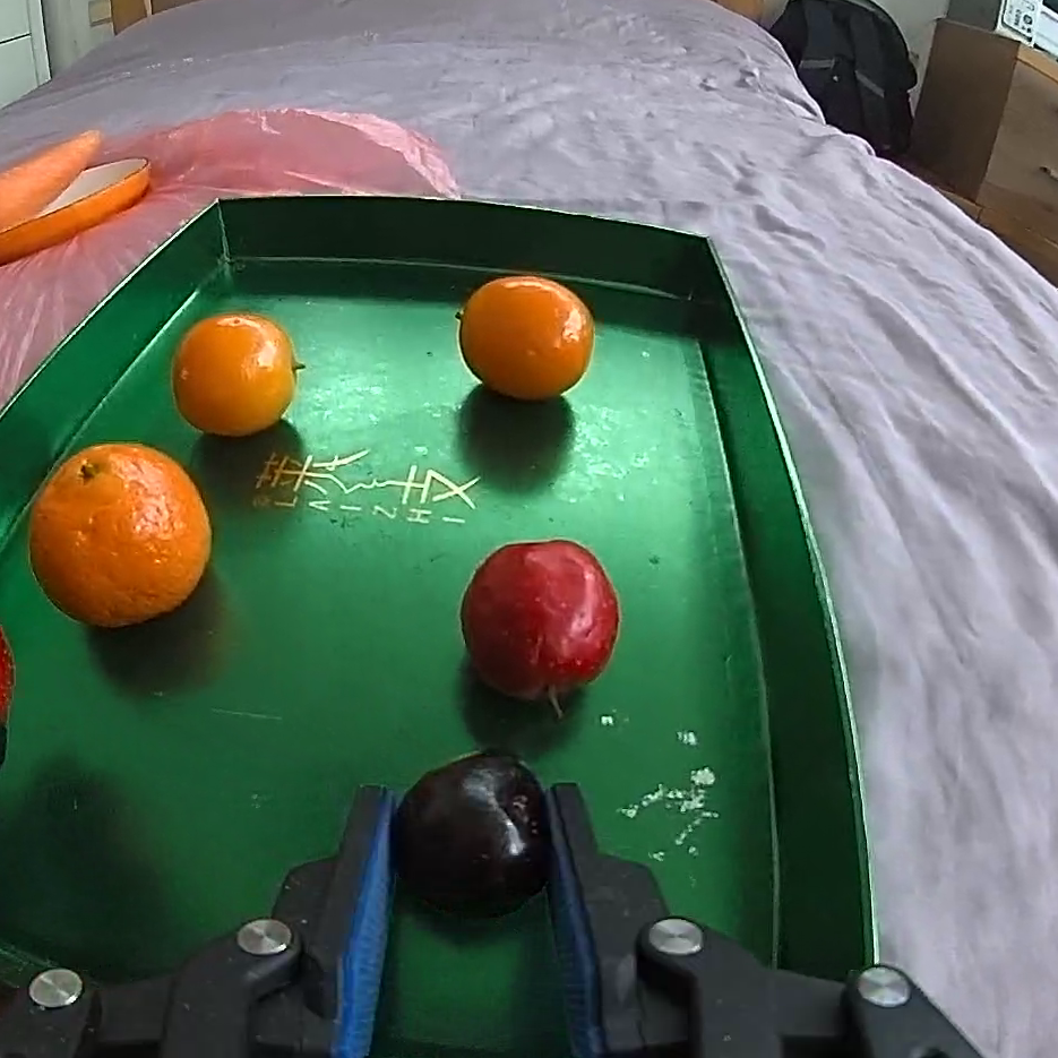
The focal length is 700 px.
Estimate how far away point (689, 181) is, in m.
0.39
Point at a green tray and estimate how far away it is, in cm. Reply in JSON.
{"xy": [780, 498], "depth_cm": 16.1}
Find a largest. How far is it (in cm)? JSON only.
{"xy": [121, 534], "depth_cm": 13.6}
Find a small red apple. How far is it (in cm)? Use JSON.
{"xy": [539, 620], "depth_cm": 13.3}
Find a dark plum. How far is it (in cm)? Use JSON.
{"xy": [474, 848], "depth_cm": 10.7}
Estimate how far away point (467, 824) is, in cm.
10.8
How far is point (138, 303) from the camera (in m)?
0.22
